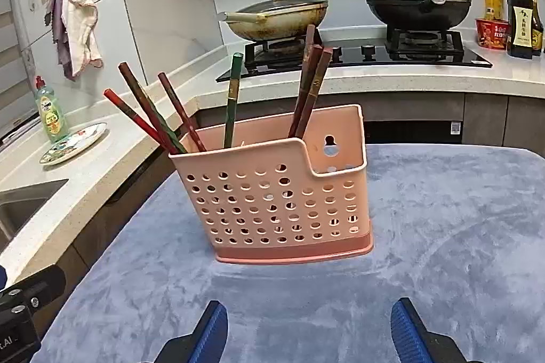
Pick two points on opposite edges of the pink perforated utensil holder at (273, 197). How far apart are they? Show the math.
Actual span ≈ 15.8 cm
Edge pixels: (264, 116), (282, 263)
Span in pixels = √((282 - 264)² + (263 - 116)²) = 148 px
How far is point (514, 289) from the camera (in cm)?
27.6
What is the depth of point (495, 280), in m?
0.290
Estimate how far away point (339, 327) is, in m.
0.286
